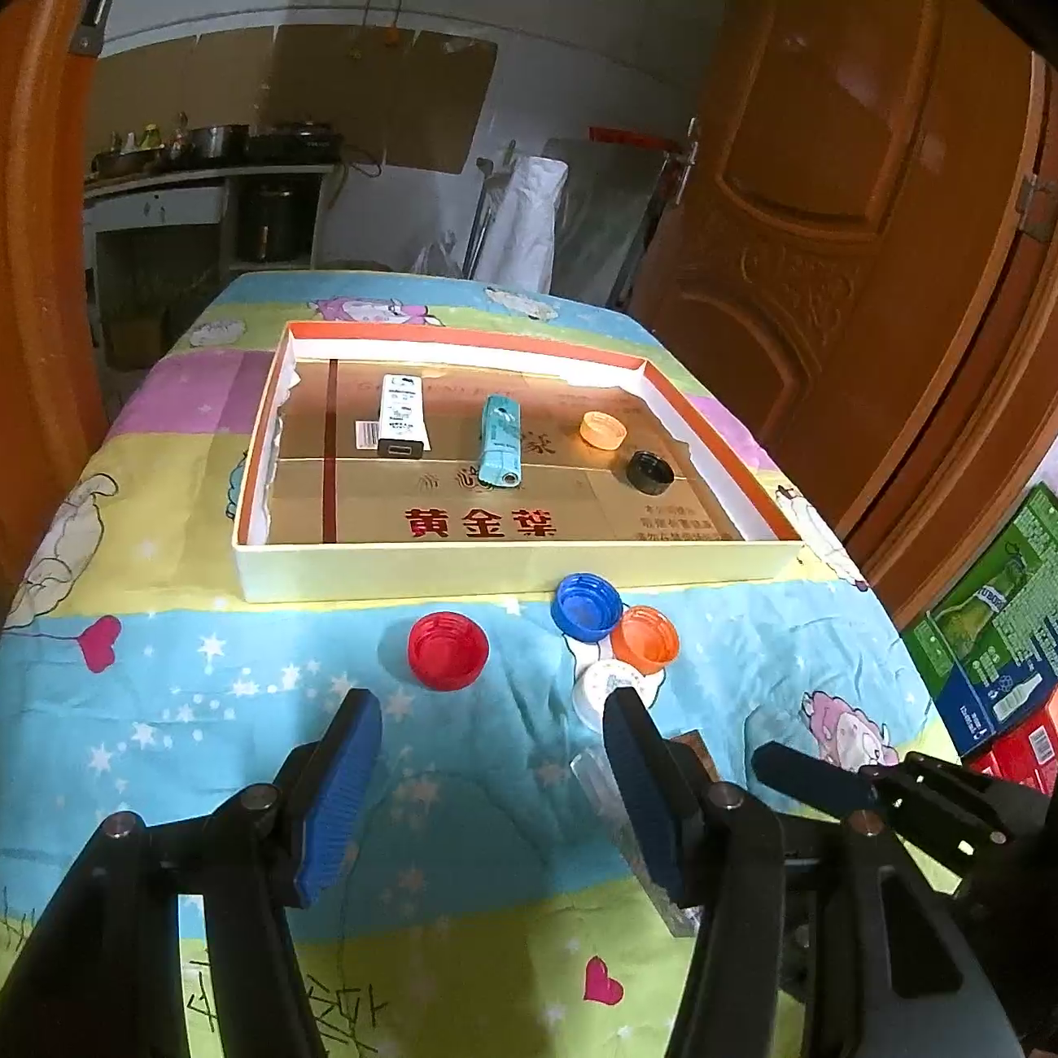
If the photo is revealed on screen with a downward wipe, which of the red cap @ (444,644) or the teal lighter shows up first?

the teal lighter

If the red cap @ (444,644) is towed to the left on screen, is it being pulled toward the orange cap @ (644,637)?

no

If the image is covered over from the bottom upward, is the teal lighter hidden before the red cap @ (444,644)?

no

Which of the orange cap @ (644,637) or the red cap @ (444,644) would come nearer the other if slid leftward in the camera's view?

the orange cap

